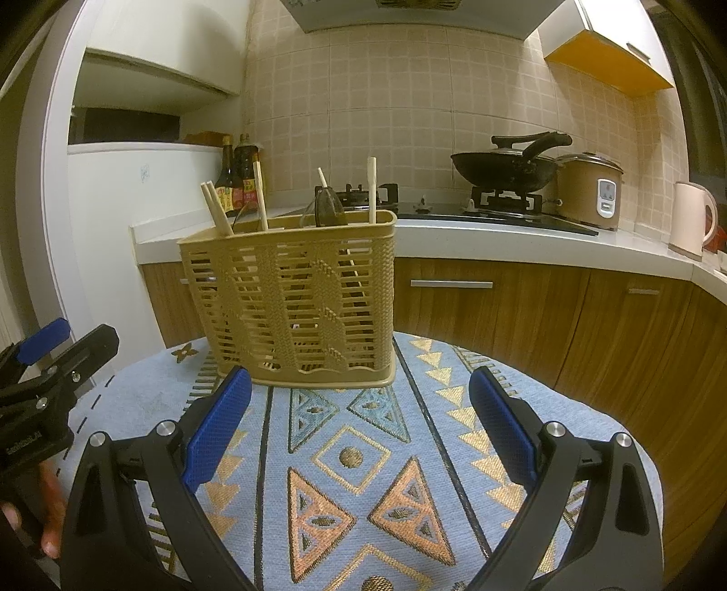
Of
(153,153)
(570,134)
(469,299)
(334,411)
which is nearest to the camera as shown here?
(334,411)

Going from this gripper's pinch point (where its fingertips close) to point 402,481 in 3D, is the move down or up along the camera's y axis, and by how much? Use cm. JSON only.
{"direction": "down", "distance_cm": 8.8}

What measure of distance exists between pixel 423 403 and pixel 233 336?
0.18 m

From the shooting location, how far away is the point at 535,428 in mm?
63

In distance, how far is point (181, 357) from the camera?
0.958 feet

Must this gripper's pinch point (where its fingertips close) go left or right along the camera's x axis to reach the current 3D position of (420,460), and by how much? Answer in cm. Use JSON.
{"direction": "right", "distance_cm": 4.0}

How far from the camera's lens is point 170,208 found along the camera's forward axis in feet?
2.04

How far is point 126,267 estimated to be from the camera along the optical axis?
0.49 meters

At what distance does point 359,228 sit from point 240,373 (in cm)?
12.7

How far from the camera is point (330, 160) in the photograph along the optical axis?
938 mm

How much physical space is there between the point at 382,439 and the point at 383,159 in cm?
94.2

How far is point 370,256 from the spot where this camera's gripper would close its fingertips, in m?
0.10

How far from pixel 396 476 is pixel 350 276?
148 mm

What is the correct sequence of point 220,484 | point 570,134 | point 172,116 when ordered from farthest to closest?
point 172,116, point 570,134, point 220,484

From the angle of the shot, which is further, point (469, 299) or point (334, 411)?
point (469, 299)

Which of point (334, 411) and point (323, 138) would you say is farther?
point (323, 138)

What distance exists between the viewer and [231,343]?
0.797ft

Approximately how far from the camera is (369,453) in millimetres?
183

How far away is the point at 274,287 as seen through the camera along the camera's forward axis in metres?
0.21

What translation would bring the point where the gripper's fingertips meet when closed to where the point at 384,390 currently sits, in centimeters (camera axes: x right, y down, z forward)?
(1.9, 4.8, 11.6)

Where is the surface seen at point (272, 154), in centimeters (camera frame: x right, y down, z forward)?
(-34.7, -55.2, 94.6)

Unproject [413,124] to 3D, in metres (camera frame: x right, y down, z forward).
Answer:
(0.183, -0.615, 0.853)

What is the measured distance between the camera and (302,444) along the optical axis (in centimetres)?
19.1

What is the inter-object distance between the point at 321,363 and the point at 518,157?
61.3 centimetres

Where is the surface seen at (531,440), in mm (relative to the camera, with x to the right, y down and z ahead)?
(46, 39, 59)

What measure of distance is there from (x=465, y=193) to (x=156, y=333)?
109.1 cm

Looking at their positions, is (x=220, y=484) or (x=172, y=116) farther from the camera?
(x=172, y=116)
